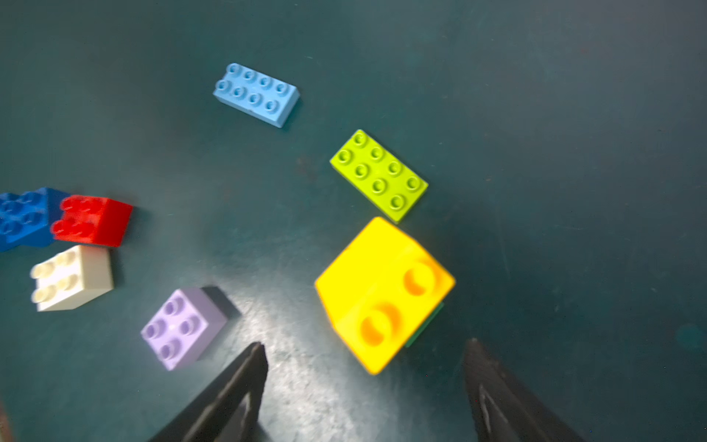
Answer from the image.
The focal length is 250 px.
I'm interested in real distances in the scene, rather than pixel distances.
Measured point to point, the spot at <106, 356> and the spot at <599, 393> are 0.315 m apart.
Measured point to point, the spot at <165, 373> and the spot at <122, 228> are 0.110 m apart.
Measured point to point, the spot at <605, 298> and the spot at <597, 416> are 0.060 m apart.
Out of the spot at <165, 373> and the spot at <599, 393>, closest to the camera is the spot at <599, 393>.
